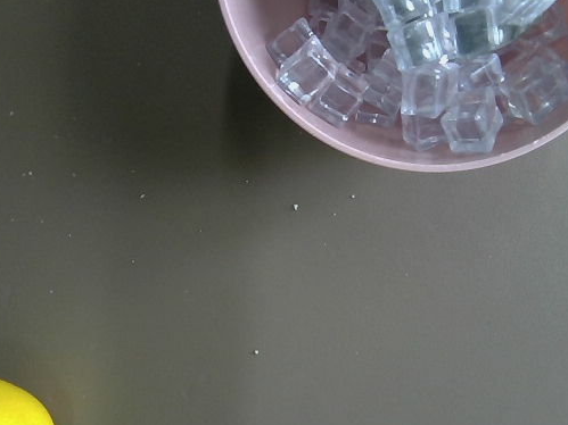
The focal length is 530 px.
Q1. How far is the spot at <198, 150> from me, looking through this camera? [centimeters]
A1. It's about 34 cm away.

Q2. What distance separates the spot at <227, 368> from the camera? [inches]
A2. The depth is 14 in.

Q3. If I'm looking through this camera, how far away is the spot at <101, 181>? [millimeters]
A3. Estimated at 345 mm.

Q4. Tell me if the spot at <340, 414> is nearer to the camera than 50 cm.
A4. yes

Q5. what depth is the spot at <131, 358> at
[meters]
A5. Maybe 0.36 m.

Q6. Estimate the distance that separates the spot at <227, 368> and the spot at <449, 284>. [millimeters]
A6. About 157 mm.

